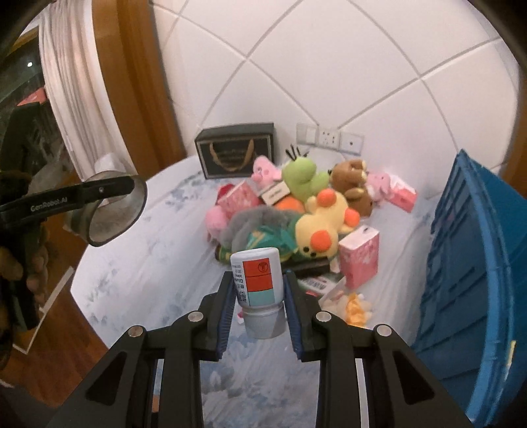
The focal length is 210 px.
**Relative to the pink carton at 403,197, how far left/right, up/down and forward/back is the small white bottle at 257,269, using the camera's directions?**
38.7 cm left, 8.8 cm down, 36.6 cm back

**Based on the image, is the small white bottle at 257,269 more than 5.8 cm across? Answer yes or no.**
No

